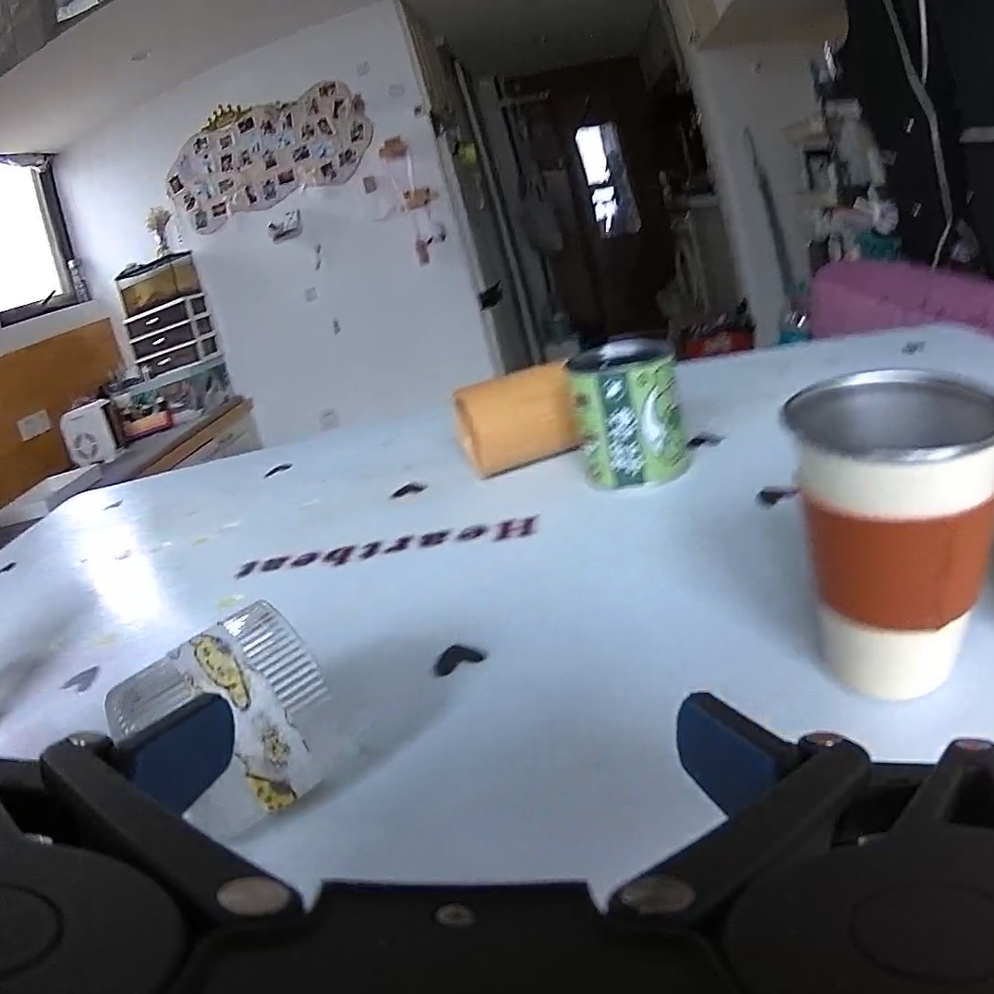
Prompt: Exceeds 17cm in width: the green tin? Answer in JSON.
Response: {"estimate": false}

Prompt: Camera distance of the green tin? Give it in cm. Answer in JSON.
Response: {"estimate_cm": 43}

